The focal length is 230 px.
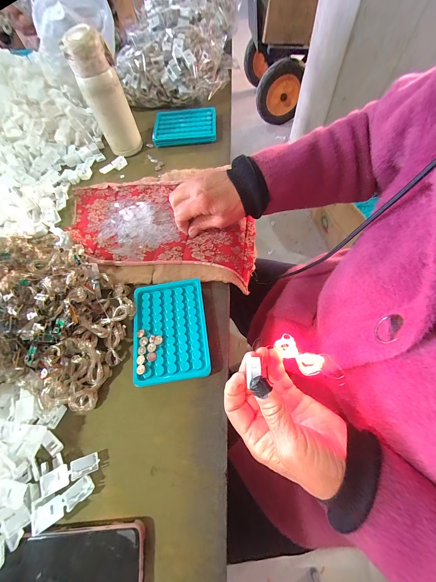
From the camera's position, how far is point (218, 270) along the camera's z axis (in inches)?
13.16

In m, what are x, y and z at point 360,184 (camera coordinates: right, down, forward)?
(0.211, -0.158, 0.335)

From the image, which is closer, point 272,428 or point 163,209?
point 272,428

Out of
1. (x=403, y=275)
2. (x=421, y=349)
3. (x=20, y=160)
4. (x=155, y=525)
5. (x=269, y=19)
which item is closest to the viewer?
(x=421, y=349)

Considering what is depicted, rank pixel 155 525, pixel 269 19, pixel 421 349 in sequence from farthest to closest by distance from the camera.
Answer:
pixel 269 19 > pixel 155 525 > pixel 421 349

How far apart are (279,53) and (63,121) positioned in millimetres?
1401

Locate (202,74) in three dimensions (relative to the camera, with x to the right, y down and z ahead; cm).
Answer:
(-3.2, -45.3, 47.6)

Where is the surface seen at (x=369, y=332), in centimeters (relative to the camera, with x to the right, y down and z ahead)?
(15.1, 4.1, 22.6)

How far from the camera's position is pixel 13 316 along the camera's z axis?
27.2 centimetres

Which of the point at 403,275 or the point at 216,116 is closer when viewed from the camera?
the point at 403,275

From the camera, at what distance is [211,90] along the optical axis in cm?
51.6

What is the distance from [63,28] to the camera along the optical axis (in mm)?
379

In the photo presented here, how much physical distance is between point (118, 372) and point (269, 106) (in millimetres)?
1698

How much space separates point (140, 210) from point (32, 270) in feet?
0.605

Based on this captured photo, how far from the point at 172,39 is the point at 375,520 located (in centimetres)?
77.0

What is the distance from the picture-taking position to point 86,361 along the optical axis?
0.283 meters

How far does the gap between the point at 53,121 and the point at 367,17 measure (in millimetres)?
964

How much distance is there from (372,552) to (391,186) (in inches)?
12.48

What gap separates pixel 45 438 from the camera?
252 millimetres

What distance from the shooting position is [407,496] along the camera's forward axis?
17.3 centimetres

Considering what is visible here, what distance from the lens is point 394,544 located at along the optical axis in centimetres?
16.5

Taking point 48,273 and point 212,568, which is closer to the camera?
point 212,568

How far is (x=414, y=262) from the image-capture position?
0.193 m
